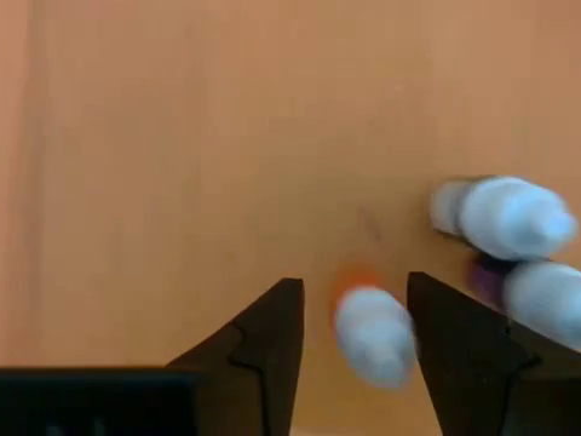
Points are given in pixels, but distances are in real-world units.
Q1. Between the point at (x=476, y=147) and the point at (x=335, y=251), what's the distance?
A1. Just about 5.1 cm.

Q2. Between the point at (x=347, y=124) and the point at (x=210, y=115), what's the distance?
A2. Just about 4.0 cm.

Q3. Between the point at (x=118, y=156) and the point at (x=211, y=97), what's the distance?
A3. Just about 3.2 cm.

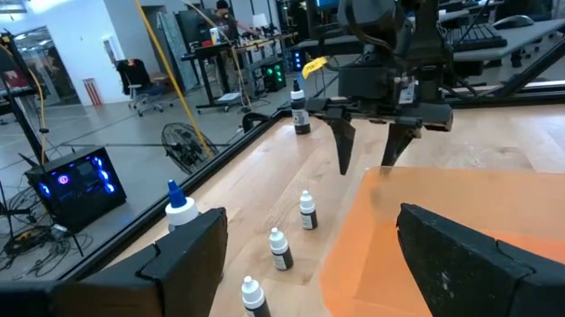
Q4. Between the point at (x=150, y=215) and the point at (x=251, y=50), what's the distance?
A4. Just about 419.2 cm.

Q5. Between the point at (x=511, y=247) and the point at (x=277, y=45), what's the distance?
A5. Just about 493.0 cm.

Q6. Between the point at (x=333, y=231) and the point at (x=245, y=52), what's the distance?
A6. Just about 440.7 cm.

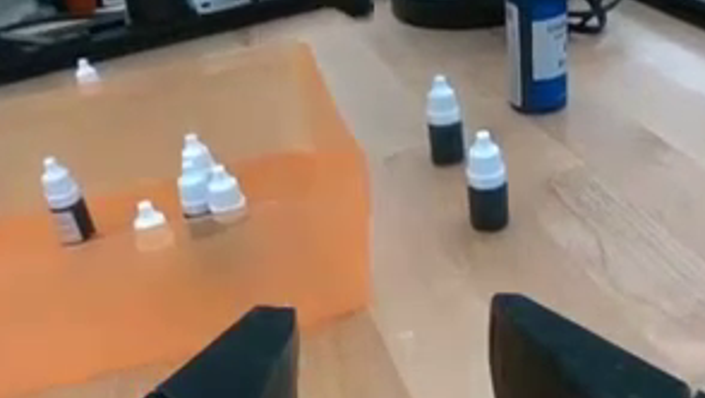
Q7. Between the point at (x=418, y=195) and the point at (x=368, y=348), what's the distance?
A7. Just about 12.0 cm.

Q8. Between the point at (x=351, y=250) and the point at (x=583, y=358), what's the distance?
A8. Just about 24.1 cm.

Q9. Between the point at (x=22, y=193) and the point at (x=164, y=358), what's the distance?
A9. Just about 18.1 cm.

